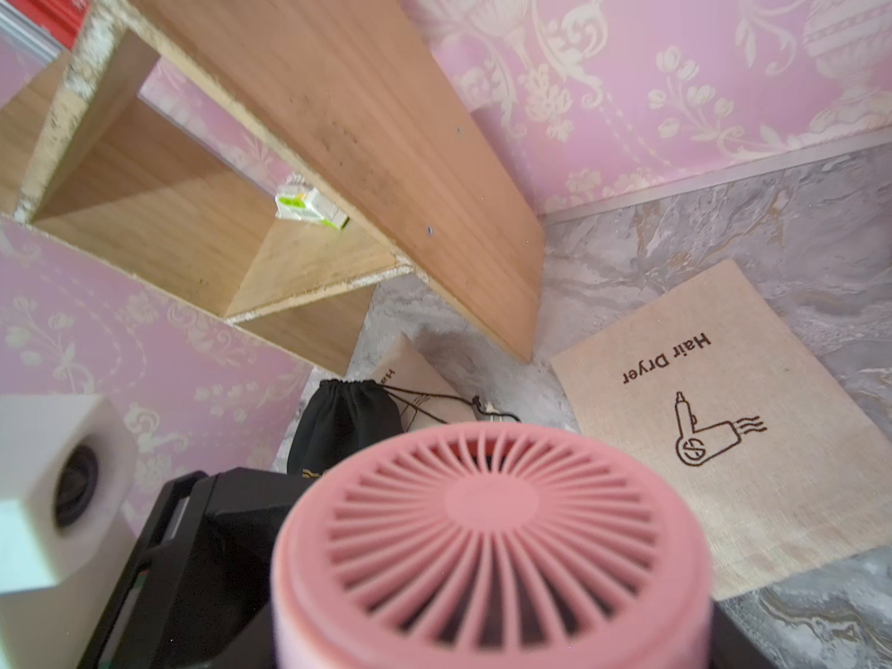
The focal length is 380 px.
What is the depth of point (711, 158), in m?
0.453
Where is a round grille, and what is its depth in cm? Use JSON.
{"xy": [438, 565], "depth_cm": 5.4}
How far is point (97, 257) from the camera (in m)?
0.439
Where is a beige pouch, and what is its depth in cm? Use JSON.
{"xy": [698, 386], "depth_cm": 35.5}
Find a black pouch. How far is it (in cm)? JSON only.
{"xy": [349, 419], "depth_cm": 42.5}
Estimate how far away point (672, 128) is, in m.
0.435
